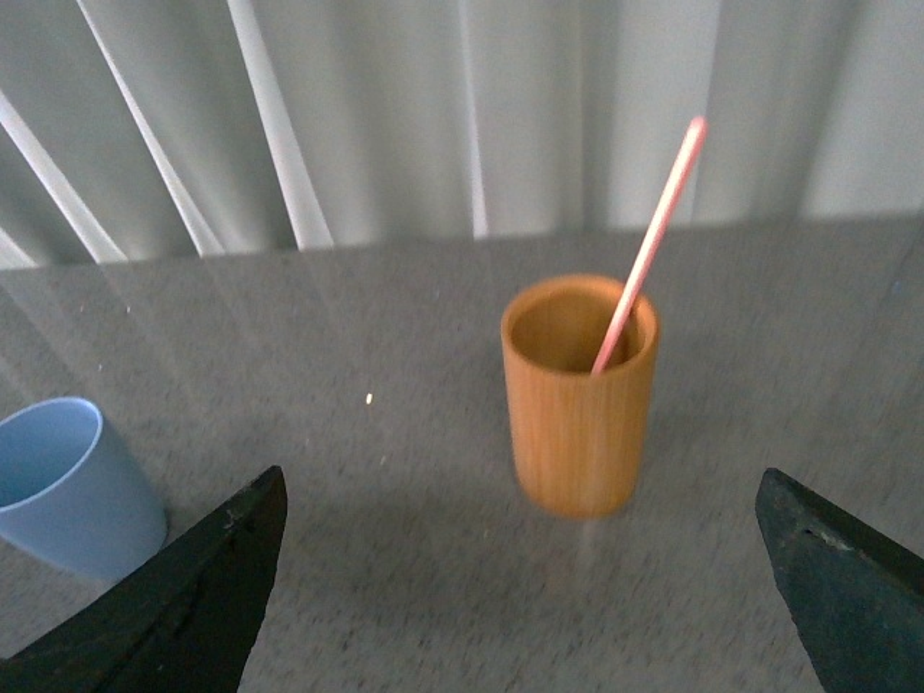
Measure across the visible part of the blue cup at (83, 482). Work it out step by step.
Actual size ~ 10.4 cm
Endpoints: (83, 399), (83, 573)
Size in pixels = 573 - 399 = 174 px
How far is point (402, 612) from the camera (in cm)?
33.3
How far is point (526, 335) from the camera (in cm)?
32.9
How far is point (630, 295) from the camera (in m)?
0.295
